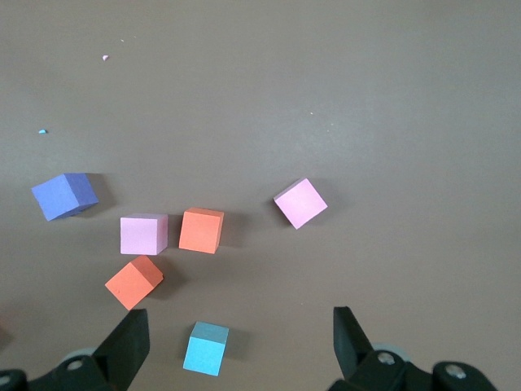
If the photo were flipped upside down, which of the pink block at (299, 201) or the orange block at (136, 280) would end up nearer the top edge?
The orange block.

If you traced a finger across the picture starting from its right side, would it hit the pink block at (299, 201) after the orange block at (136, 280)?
No.

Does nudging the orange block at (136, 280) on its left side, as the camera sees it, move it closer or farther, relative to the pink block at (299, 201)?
Closer.

